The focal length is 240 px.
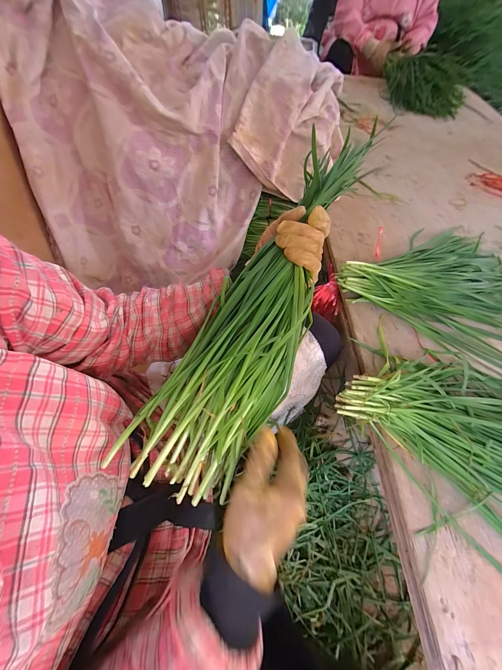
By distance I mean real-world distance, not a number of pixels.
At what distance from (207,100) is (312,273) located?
1.643ft

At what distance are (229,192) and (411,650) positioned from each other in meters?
1.083

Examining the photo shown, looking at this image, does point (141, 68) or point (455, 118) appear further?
point (455, 118)

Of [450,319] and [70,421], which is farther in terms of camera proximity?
[450,319]

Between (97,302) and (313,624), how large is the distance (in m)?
0.715

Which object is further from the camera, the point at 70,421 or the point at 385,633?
the point at 385,633

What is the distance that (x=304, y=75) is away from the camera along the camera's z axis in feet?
1.706

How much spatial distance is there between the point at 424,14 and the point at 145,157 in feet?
5.282

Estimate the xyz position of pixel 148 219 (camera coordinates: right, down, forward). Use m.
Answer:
(-0.244, -0.274, 0.576)

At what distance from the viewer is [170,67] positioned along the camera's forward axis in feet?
1.654

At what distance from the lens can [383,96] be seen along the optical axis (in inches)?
38.15

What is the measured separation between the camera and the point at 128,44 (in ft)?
1.649

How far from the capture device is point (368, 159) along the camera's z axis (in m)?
0.760

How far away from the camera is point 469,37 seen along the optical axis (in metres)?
1.258

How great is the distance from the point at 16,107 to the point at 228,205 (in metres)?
0.434

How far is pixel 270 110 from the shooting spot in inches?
20.55

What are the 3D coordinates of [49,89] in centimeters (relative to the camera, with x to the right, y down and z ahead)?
(-41.3, -50.2, 49.6)

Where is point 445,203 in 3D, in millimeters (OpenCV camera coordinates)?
(531, -359, 663)

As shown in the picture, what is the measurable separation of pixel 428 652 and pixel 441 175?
103.3 centimetres

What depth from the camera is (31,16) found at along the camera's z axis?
1.519 ft

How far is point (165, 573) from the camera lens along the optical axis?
0.266 m

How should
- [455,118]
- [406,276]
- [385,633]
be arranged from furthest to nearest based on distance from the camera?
[455,118]
[385,633]
[406,276]

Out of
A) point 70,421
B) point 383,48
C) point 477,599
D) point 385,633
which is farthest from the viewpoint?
point 383,48
